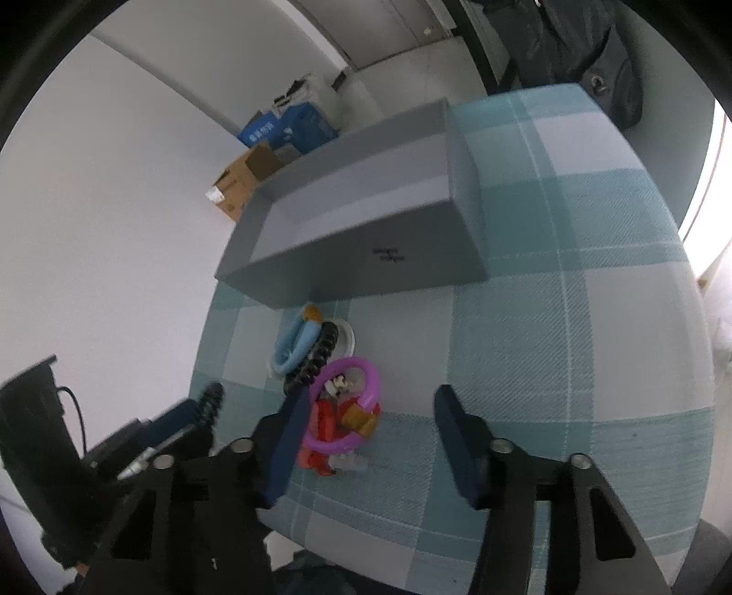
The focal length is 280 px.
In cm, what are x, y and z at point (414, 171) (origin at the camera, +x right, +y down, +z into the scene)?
(2.9, -10.6, 18.5)

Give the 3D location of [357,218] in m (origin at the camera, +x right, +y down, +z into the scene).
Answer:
(-0.013, -0.079, 0.215)

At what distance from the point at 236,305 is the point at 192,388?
0.114m

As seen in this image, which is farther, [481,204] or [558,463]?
[481,204]

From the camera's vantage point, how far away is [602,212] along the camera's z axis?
11.3 centimetres

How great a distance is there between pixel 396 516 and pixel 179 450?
124mm

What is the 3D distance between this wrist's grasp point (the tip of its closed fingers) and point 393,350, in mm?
34

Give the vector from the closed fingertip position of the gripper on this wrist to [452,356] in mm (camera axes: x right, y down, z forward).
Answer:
(38, -17, 8)

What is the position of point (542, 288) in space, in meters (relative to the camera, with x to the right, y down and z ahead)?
(0.084, -0.015, 0.123)

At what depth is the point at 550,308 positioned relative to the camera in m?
0.118

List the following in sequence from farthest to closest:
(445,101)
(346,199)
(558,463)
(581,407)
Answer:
(346,199) → (445,101) → (581,407) → (558,463)

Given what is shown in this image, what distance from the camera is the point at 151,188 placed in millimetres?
709

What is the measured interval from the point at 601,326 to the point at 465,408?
0.077 m

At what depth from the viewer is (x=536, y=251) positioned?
0.429ft

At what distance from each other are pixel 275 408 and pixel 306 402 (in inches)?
3.85

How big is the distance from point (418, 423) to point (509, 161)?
0.180 metres

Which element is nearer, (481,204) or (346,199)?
(481,204)

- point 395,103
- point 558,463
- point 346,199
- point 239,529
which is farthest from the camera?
point 395,103

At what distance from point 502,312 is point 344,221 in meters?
0.147

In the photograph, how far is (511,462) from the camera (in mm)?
66

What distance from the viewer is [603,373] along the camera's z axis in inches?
3.64

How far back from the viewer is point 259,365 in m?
0.217

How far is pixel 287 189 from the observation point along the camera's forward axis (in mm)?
218

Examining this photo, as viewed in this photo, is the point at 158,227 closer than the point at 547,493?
No

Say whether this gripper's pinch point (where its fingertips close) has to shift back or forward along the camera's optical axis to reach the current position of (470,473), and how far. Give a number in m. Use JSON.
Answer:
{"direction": "back", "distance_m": 0.060}

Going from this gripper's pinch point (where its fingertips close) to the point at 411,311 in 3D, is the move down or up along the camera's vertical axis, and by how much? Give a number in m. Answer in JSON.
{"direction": "up", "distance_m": 0.040}

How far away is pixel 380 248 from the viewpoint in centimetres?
12.9
